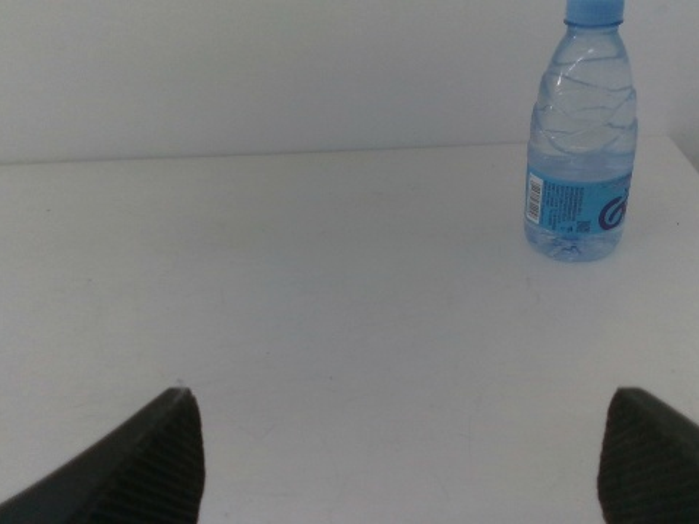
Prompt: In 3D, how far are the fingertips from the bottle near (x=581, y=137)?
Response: 0.325m.

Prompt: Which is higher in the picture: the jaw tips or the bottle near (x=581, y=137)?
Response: The bottle near (x=581, y=137).

